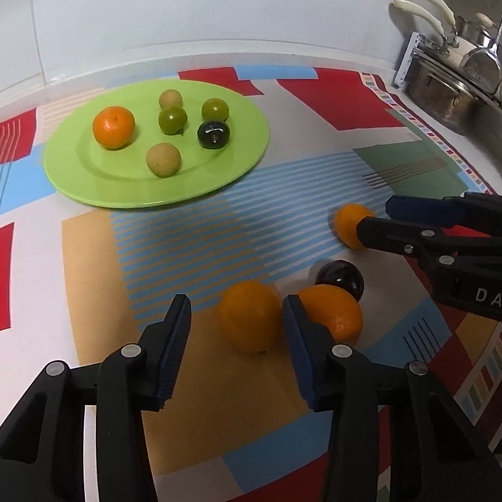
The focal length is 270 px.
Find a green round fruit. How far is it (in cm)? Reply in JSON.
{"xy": [214, 109], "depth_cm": 23.9}
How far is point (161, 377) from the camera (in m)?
0.070
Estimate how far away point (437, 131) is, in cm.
37.9
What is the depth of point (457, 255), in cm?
8.3
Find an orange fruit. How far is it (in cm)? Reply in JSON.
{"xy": [248, 306], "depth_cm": 12.2}
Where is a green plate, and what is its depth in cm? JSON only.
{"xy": [95, 175], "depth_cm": 18.8}
